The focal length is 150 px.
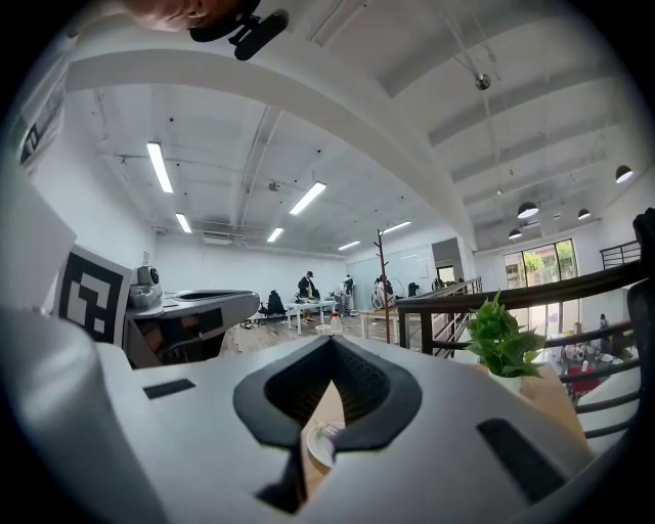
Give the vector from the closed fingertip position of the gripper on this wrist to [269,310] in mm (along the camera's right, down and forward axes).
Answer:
(-2297, 1799, 5251)

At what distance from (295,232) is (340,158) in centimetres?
400.7

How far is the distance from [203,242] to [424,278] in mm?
7939

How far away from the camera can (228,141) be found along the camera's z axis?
6.287ft

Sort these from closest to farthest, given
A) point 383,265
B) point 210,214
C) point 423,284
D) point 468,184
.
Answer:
1. point 383,265
2. point 468,184
3. point 210,214
4. point 423,284

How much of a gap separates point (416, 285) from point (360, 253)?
2677 millimetres

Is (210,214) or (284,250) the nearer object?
(210,214)

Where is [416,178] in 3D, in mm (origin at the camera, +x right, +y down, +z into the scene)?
(873, -853, 1384)

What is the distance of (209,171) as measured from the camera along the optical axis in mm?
2437

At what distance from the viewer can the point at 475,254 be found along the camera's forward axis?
4903 millimetres

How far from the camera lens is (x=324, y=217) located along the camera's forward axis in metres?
5.31

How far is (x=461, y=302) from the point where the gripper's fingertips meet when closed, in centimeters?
76.0

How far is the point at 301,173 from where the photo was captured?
10.596 feet

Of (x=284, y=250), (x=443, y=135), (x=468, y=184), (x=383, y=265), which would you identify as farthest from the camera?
(x=284, y=250)

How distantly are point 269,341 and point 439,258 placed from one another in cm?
544.1

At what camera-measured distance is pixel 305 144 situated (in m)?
2.48

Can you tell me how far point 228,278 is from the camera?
16.482ft

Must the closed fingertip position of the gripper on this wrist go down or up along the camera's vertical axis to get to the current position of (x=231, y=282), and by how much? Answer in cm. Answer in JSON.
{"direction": "down", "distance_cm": 76.6}

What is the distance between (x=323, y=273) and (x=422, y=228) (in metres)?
4.42

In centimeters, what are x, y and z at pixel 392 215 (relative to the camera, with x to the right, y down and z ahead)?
(223.0, -166.8, 537.4)

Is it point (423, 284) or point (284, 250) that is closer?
point (423, 284)

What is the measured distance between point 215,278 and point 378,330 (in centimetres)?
555.5

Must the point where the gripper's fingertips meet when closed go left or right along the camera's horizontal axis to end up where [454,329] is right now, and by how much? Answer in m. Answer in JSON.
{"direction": "right", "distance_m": 1.472}

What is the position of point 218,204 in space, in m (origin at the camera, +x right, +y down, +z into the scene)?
(-3.115, -1.553, 3.561)

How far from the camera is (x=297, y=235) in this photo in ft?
20.93

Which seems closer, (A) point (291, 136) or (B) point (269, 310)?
(A) point (291, 136)

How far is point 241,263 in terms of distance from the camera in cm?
537.3
